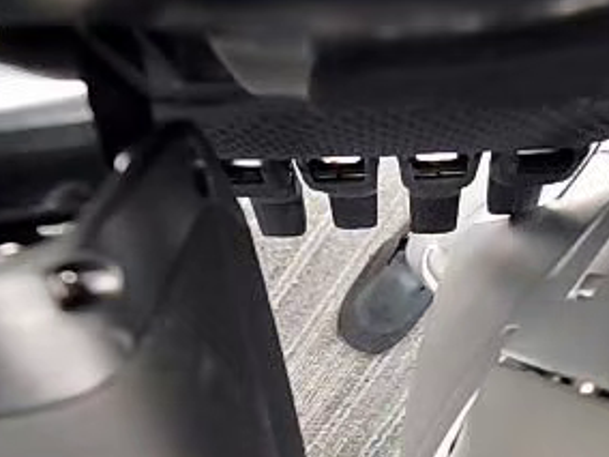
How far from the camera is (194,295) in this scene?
2.13 inches

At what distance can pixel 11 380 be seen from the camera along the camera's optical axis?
4.4cm

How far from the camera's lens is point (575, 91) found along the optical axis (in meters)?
0.064

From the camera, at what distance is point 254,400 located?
6.0 centimetres

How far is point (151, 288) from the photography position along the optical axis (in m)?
0.049

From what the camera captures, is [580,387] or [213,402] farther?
[580,387]

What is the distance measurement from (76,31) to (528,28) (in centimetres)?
3.5

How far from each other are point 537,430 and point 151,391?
5.0cm

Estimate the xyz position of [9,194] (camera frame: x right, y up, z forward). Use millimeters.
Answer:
(-23, 2, 55)

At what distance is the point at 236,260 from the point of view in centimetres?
6.3

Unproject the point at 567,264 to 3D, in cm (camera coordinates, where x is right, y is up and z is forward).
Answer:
(4.1, -0.6, 10.0)

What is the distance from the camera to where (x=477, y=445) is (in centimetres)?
8.4

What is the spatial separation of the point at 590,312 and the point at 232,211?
0.049 m

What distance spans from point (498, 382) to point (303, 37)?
5.7 cm

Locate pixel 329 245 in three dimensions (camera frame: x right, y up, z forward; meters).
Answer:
(0.023, -0.017, 0.616)

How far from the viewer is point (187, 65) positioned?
0.212 ft

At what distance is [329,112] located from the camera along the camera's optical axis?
0.078 m

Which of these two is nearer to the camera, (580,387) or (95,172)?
(95,172)
